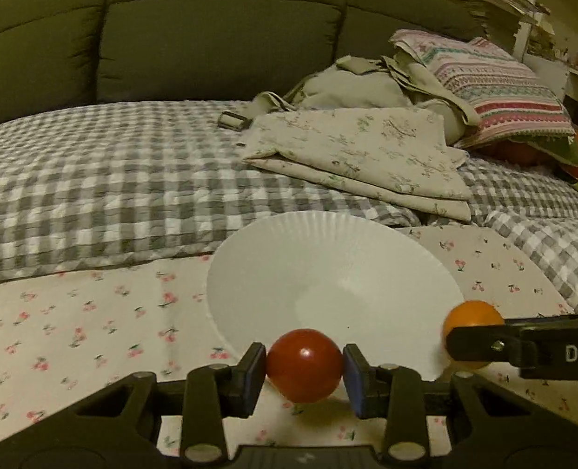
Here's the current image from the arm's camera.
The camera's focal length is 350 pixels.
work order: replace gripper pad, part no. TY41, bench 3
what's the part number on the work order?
the part number is TY41.
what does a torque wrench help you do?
it helps you tighten a bolt to a set torque.
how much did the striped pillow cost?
can't tell from the photo
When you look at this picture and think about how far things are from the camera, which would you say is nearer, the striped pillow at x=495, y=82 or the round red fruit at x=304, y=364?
The round red fruit
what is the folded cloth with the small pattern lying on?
it's lying on the checked fabric.
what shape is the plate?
it's round.
